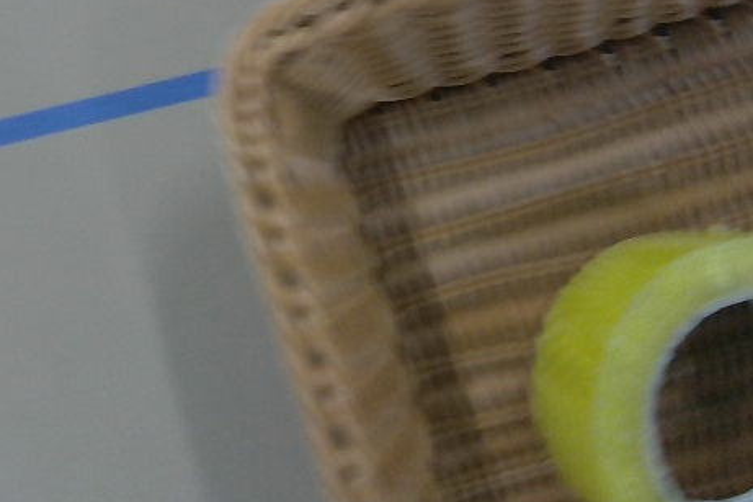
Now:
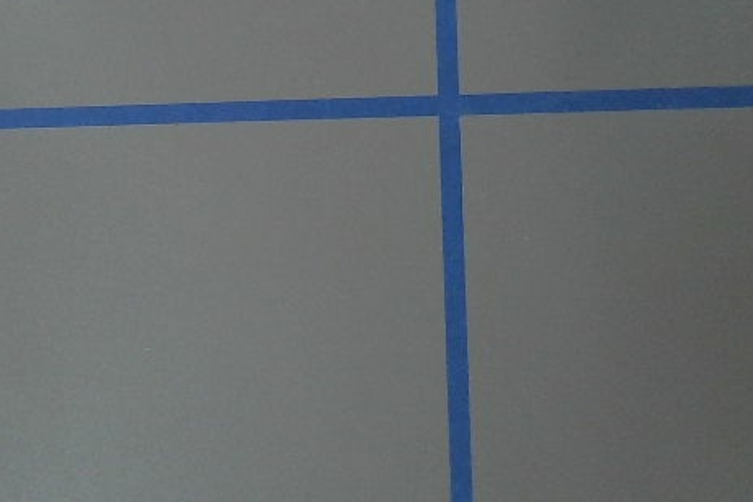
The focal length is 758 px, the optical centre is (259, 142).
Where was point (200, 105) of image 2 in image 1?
out of view
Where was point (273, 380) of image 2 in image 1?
out of view
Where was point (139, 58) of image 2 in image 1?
out of view
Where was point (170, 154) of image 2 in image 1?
out of view
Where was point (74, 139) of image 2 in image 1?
out of view
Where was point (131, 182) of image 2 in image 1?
out of view
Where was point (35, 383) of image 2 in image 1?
out of view
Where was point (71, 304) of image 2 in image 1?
out of view
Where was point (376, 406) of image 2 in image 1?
out of view
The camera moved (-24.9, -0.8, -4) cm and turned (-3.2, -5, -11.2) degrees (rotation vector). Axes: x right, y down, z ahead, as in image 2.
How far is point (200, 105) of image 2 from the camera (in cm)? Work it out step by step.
Same point in image 1: out of view, so can't triangulate
Estimated depth ≈ 38.1 cm
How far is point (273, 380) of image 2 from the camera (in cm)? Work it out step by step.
Same point in image 1: out of view, so can't triangulate
Estimated depth ≈ 37.4 cm
